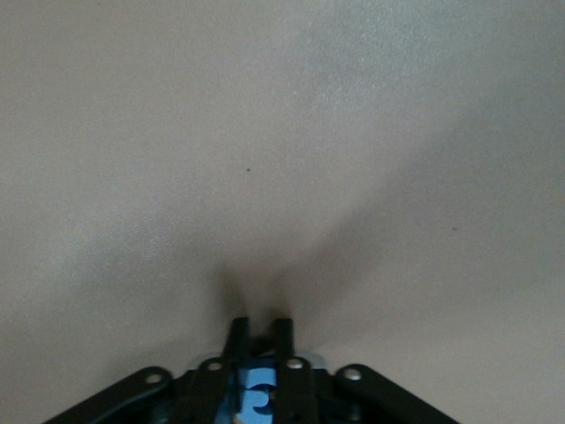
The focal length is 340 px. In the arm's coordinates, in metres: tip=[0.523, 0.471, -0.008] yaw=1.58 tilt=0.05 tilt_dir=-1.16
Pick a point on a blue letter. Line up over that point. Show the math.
Blue letter: pixel (256, 397)
Spot straight below the gripper: (262, 337)
Offset right in the picture: about 0.000 m
Offset up in the picture: about -0.016 m
Picture right, in the arm's axes = (cos(yaw), sin(yaw)) = (cos(1.58), sin(1.58)) = (-0.009, 1.000)
Picture up, in the arm's axes = (-sin(yaw), cos(yaw)) = (-1.000, -0.009)
Move = offset right * picture right + offset up * picture up = 0.000 * (-0.009, 1.000) + (-0.016) * (-1.000, -0.009) = (0.016, 0.000) m
New position = tip + move = (0.523, 0.471) + (0.016, 0.000) = (0.539, 0.471) m
Length of the move = sqrt(0.016^2 + 0.000^2) = 0.016 m
Lined up before the move (within 0.02 m)? 0.016 < 0.02, so yes
